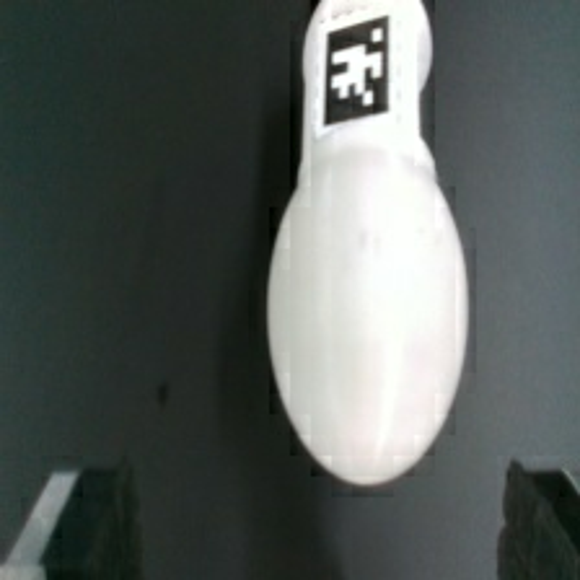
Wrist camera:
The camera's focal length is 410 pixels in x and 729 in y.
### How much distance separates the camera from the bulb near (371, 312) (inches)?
Roughly 4.2 in

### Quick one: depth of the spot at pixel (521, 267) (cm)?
Roughly 16.3 cm

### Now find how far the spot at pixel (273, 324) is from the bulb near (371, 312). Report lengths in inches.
Roughly 1.2 in

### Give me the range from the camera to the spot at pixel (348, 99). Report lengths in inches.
Roughly 5.0 in

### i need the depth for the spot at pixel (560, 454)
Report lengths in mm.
Roughly 154 mm

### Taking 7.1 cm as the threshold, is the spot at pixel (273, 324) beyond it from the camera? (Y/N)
Y

